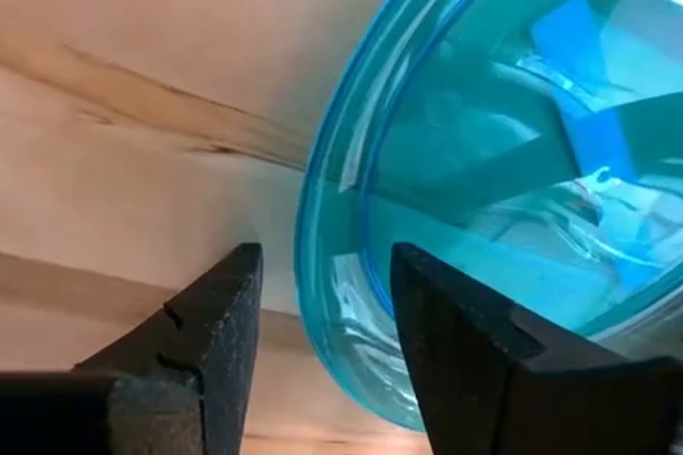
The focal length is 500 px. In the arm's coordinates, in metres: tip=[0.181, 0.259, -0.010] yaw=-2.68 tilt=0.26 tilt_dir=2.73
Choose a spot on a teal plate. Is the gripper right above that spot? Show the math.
Teal plate: at (546, 167)
Spot straight below the gripper: (312, 218)
Offset right in the image ≈ 0.063 m
Offset up in the image ≈ 0.006 m
Image right, in the arm's axes = (cos(yaw), sin(yaw)) = (cos(-2.68), sin(-2.68)) = (-0.895, -0.445)
Image up, in the arm's axes = (-sin(yaw), cos(yaw)) = (0.445, -0.895)
Move = offset right × image right + offset up × image up = 0.063 × (-0.895, -0.445) + 0.006 × (0.445, -0.895) = (-0.054, -0.033) m
New position = tip + move = (0.181, 0.259) + (-0.054, -0.033) = (0.127, 0.226) m
Distance to move = √((-0.054)² + (-0.033)²) = 0.063 m
Lined up (within 0.02 m)? 0.063 ≥ 0.02, so no
